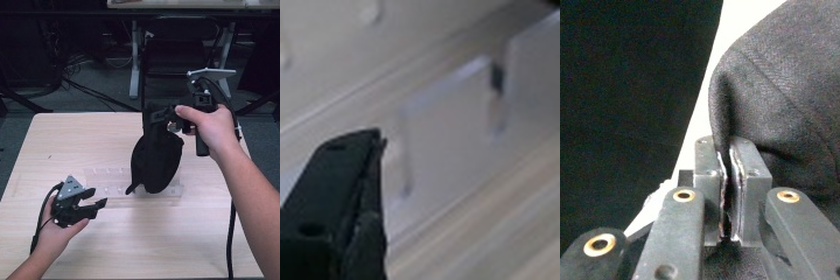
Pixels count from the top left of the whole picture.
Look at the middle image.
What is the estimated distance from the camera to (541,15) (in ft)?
0.931

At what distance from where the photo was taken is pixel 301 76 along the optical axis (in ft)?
0.730

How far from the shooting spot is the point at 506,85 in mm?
182

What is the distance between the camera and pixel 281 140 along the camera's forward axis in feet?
0.767

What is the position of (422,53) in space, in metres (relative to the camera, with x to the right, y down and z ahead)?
(0.002, -0.036, 0.261)

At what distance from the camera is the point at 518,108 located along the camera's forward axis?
19.9 centimetres

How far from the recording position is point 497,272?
20.8cm

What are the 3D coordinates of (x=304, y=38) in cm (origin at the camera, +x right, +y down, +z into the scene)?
(-3.8, -3.3, 21.0)

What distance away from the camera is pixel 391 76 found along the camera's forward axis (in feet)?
0.830

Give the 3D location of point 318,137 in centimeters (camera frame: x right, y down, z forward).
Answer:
(-3.7, -0.1, 23.5)

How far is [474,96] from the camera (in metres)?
0.172

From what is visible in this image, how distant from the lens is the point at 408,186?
0.183 m
